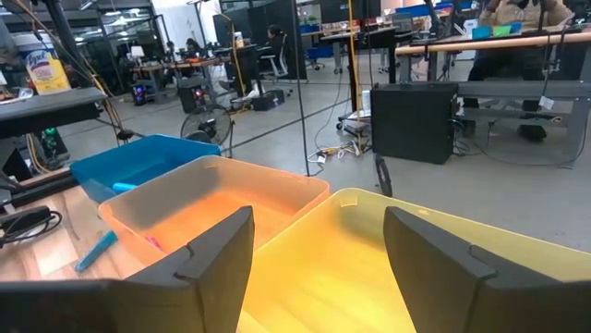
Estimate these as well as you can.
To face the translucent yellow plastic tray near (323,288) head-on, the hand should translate 0.02 m right and 0.16 m down.
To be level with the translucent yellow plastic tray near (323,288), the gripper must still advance 0.14 m.
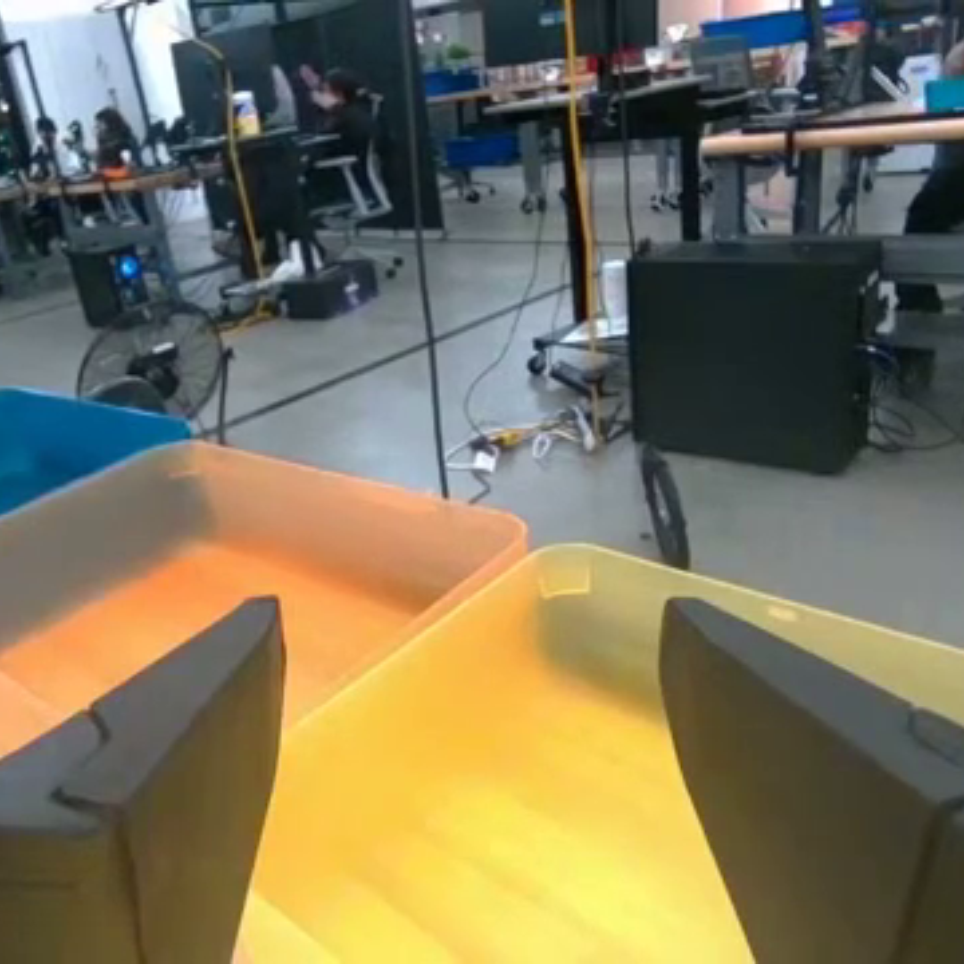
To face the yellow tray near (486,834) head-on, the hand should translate 0.02 m right and 0.16 m down.
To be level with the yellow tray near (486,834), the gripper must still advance 0.14 m.
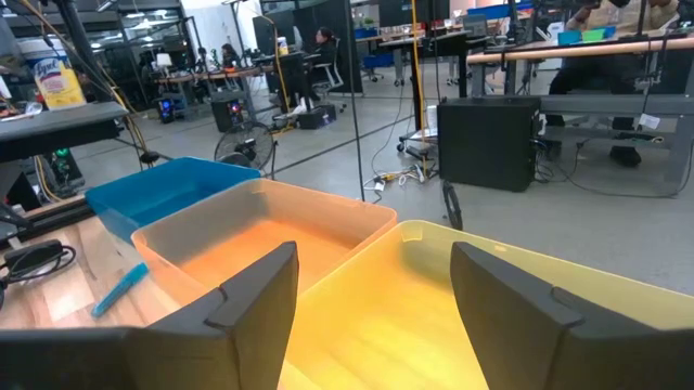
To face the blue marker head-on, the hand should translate 0.27 m left and 0.19 m down.
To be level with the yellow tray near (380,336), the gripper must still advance 0.14 m.
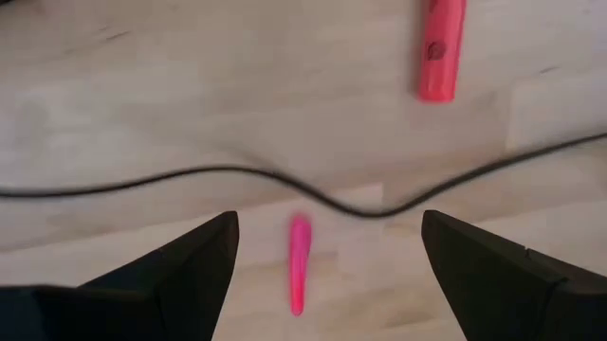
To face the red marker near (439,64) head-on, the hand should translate 0.06 m right and 0.05 m up.
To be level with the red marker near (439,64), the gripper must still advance 0.06 m.
